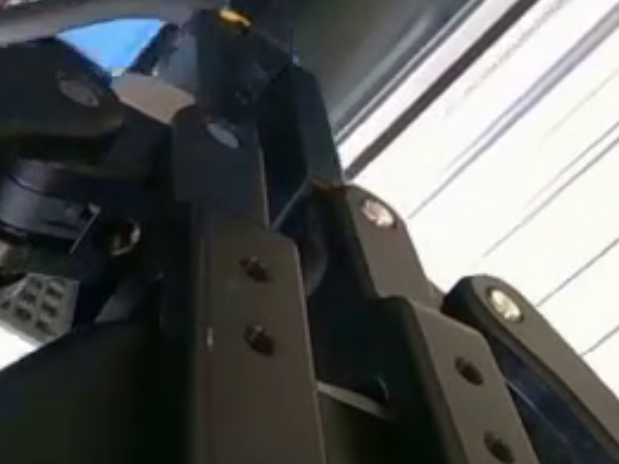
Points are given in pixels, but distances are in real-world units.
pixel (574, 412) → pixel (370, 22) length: 13 cm.
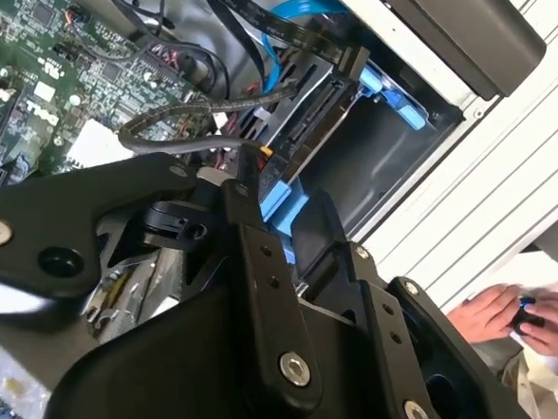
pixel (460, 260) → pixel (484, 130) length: 16 cm.
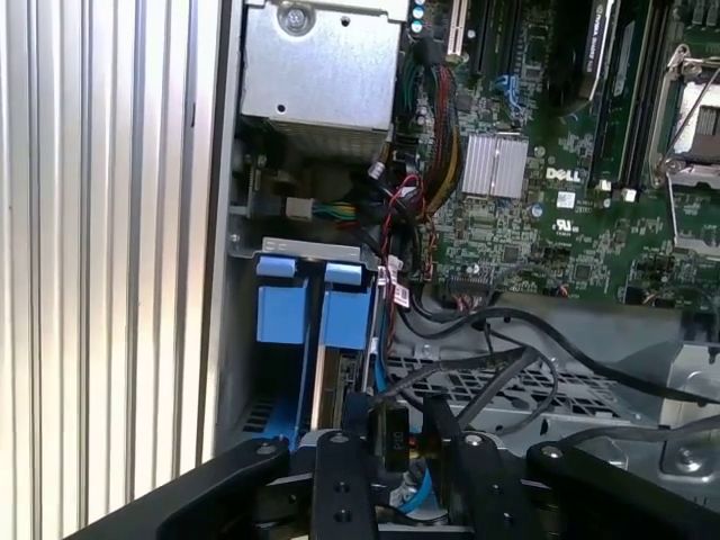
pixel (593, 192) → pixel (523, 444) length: 19 cm.
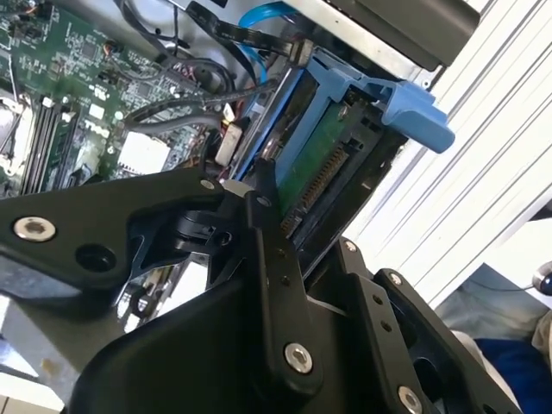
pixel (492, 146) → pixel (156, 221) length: 40 cm.
